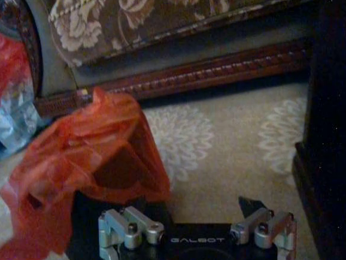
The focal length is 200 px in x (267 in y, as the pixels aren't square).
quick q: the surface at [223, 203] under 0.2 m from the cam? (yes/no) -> no
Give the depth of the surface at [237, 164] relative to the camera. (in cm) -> 59.4 cm from the camera.
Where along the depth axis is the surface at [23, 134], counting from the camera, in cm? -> The depth is 103.0 cm.
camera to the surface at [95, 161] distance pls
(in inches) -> Close to 11.5 in.
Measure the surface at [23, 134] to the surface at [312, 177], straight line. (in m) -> That's roughly 1.247 m.
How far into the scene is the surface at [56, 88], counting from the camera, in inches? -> Close to 38.2 in.
